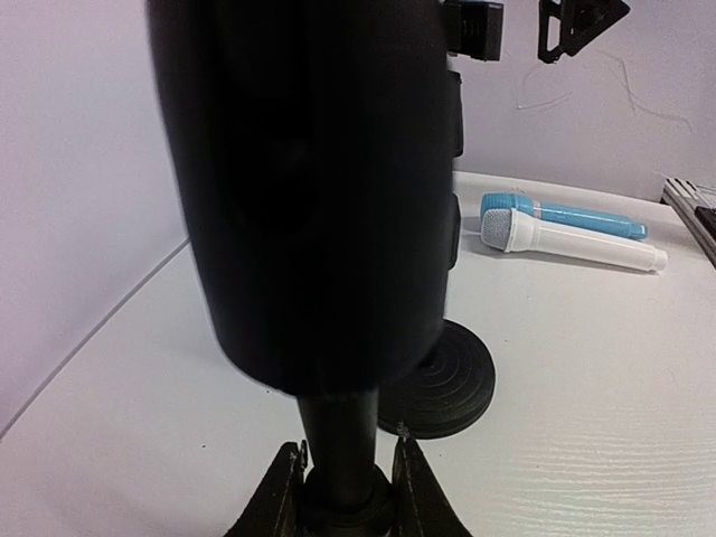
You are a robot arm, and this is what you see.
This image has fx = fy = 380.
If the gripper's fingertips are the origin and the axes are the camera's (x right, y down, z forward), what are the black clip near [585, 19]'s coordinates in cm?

(22.1, -27.7, 16.2)

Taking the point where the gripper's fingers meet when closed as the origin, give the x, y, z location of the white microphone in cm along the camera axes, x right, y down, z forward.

(17.4, -8.7, 28.6)

